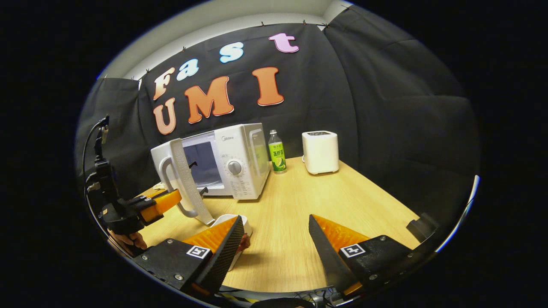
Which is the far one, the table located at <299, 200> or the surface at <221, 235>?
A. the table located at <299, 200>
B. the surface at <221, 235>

A.

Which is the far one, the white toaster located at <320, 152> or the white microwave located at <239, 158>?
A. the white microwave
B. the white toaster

B.

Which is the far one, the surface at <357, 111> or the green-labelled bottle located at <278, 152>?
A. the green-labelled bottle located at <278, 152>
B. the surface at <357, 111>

B.

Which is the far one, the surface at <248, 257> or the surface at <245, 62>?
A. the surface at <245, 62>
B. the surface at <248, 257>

A.

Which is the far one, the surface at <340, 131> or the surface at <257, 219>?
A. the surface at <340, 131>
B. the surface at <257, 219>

A.

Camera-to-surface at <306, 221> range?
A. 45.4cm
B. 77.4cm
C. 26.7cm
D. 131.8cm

C.

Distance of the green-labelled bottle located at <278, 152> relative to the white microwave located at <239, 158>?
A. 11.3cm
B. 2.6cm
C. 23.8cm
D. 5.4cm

C.

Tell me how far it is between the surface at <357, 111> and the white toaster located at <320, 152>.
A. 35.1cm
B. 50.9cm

B.

